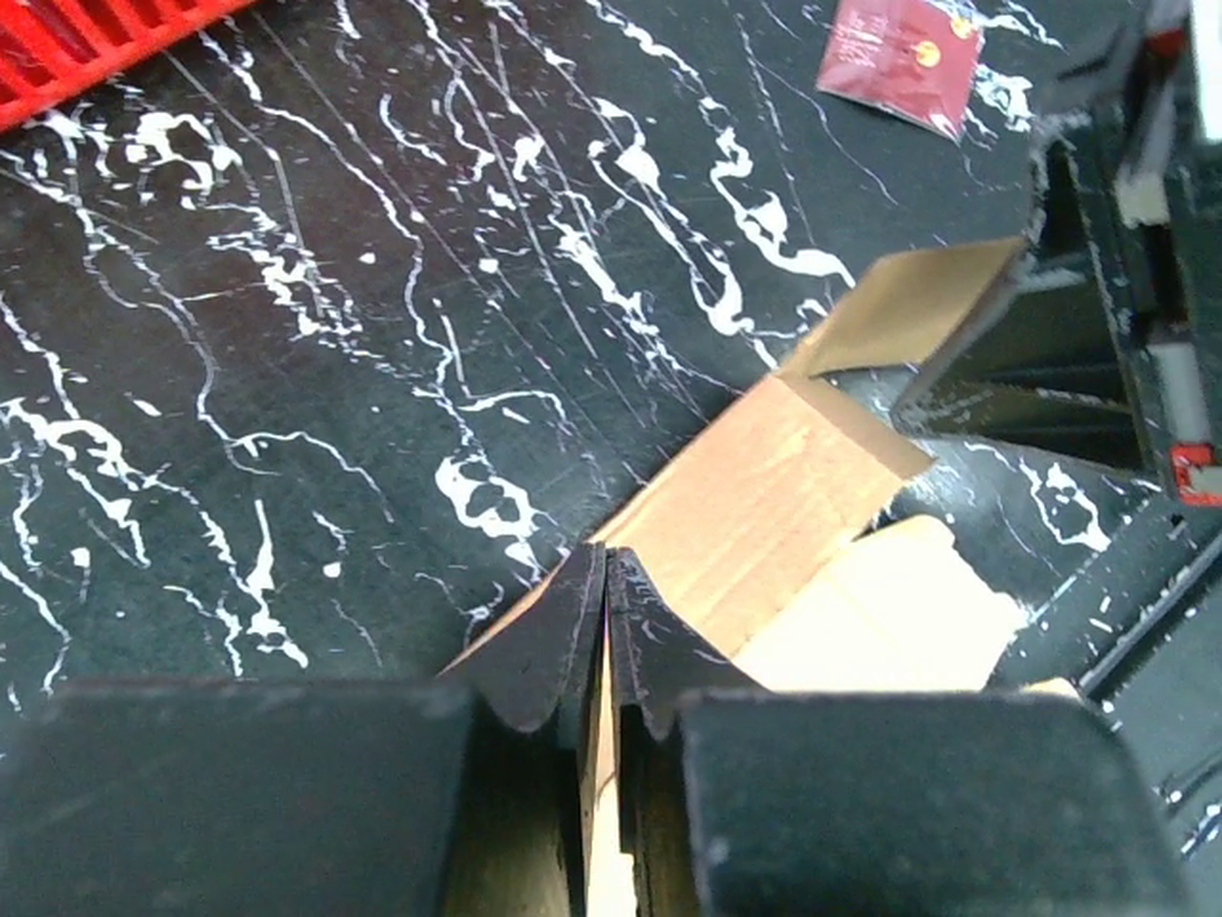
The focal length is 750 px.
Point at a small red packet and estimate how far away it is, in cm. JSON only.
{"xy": [902, 58], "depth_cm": 34.1}
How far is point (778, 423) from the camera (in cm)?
21.0
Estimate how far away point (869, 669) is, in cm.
29.3
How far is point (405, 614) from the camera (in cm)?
27.9
